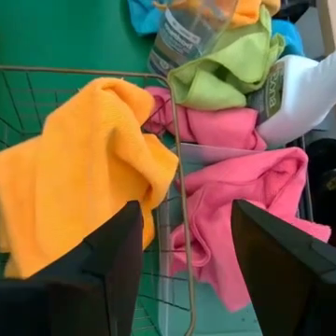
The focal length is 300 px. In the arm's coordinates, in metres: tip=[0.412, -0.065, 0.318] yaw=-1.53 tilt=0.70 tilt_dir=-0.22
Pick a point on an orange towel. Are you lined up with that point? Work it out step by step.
Orange towel: pixel (77, 177)
Spot straight below the gripper: (112, 251)
Gap right in the picture ≈ -0.048 m
Gap up in the picture ≈ 0.068 m
Picture right, in the arm's axes = (cos(yaw), sin(yaw)) = (cos(-1.53), sin(-1.53)) = (0.041, -0.999)
Picture up, in the arm's axes = (-sin(yaw), cos(yaw)) = (0.999, 0.041)
Move = gap right × picture right + gap up × picture up = -0.048 × (0.041, -0.999) + 0.068 × (0.999, 0.041) = (0.066, 0.051) m
Target = tip + move = (0.412, -0.065) + (0.066, 0.051) = (0.478, -0.014) m
Distance to move = √(0.066² + 0.051²) = 0.083 m
Lined up (within 0.02 m)? 0.083 ≥ 0.02, so no
